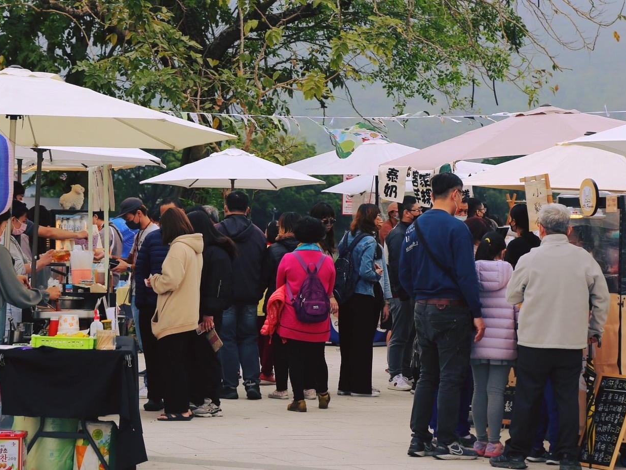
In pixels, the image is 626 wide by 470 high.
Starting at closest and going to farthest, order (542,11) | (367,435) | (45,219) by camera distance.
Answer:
1. (367,435)
2. (45,219)
3. (542,11)

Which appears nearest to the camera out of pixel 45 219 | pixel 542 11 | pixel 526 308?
pixel 526 308

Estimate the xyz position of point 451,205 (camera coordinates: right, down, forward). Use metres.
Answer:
(0.95, -0.21, 13.05)

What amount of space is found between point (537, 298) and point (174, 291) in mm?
3943

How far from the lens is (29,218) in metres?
23.0

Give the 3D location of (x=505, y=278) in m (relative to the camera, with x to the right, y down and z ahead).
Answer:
(1.33, 0.30, 13.06)

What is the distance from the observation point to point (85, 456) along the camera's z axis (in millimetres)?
11246

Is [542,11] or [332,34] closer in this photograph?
[542,11]

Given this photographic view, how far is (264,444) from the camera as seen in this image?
46.5 ft

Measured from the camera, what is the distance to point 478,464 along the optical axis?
13107 millimetres

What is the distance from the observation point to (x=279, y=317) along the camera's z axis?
17232 mm

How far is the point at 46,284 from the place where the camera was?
17558 mm

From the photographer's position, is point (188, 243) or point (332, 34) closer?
point (188, 243)

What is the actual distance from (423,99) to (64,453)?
115ft

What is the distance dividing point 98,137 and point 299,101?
84.7 ft

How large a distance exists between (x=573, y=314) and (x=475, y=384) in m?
1.50

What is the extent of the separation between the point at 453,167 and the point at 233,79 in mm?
10903

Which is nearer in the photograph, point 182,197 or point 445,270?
point 445,270

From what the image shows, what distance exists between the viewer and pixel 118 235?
24403 millimetres

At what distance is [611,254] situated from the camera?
13.4 m

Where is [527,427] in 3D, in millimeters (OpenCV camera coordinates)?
(1431, 1282, 12606)

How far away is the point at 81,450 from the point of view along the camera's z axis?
11.3 meters

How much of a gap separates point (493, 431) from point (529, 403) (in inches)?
29.2
